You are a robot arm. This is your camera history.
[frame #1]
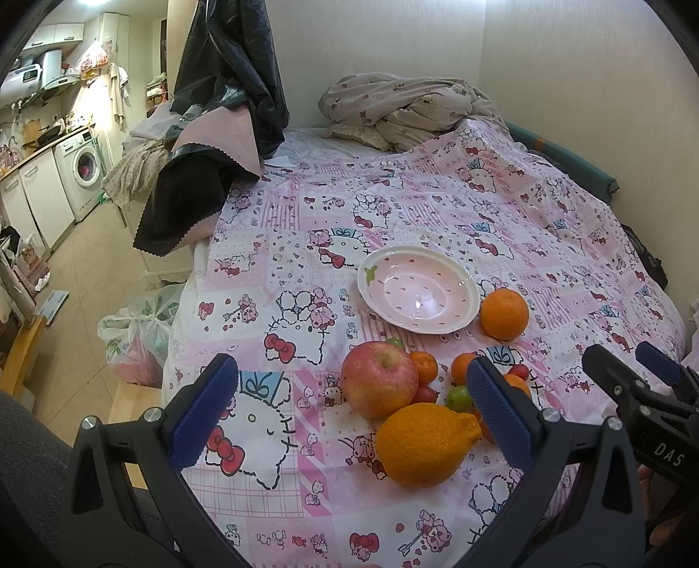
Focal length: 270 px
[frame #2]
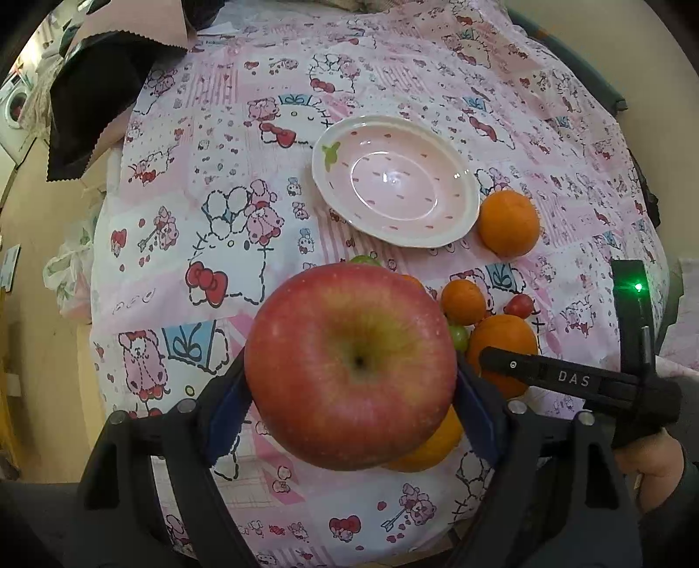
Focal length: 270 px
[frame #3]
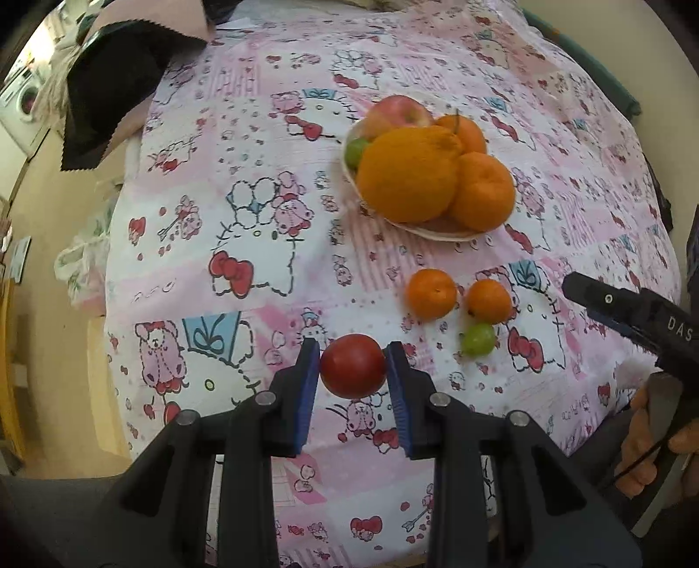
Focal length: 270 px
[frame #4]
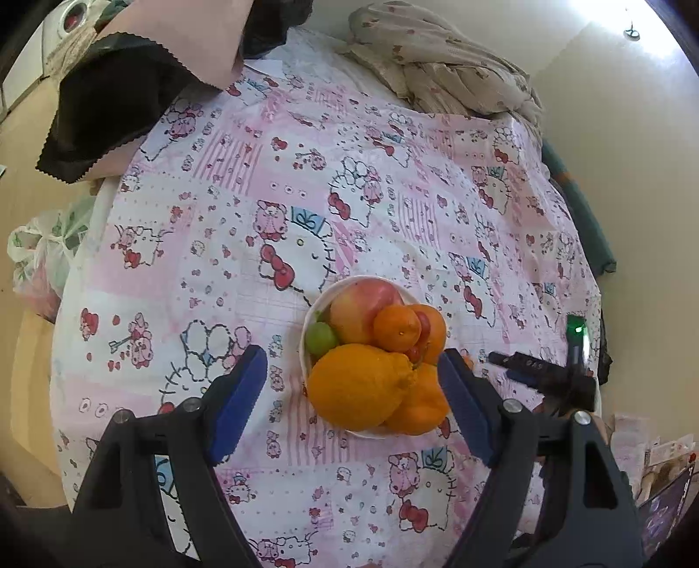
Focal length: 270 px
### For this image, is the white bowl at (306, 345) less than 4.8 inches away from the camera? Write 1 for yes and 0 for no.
0

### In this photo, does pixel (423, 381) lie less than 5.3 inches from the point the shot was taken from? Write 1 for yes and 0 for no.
0

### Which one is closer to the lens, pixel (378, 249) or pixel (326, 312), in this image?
Going with pixel (326, 312).

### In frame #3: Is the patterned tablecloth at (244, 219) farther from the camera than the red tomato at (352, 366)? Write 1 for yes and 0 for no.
1

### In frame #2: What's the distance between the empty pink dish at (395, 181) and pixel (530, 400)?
11.7 inches

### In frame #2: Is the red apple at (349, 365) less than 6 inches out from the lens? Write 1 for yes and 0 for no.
1

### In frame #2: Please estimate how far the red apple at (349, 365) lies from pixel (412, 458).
Straight line: 4.6 inches.

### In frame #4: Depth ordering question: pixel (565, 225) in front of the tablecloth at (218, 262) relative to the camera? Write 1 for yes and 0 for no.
0

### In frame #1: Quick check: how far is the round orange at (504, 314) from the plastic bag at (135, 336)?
Approximately 33.7 inches.

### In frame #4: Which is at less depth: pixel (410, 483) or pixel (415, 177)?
The nearer one is pixel (410, 483).

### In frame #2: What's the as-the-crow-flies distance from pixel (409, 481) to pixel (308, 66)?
Around 23.5 inches, point to point.

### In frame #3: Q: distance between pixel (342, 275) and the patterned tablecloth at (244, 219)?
Roughly 4.4 inches in a straight line.

